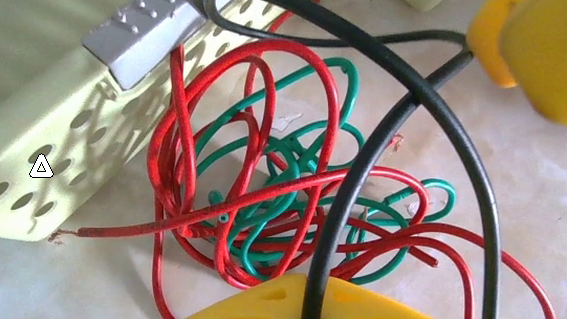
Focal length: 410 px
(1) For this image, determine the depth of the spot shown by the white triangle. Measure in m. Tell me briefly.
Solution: Around 0.121 metres.
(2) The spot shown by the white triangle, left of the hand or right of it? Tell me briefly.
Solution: It's left for the spot shown by the white triangle.
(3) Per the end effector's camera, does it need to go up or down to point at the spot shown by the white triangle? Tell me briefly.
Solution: Head up to aim at the spot shown by the white triangle.
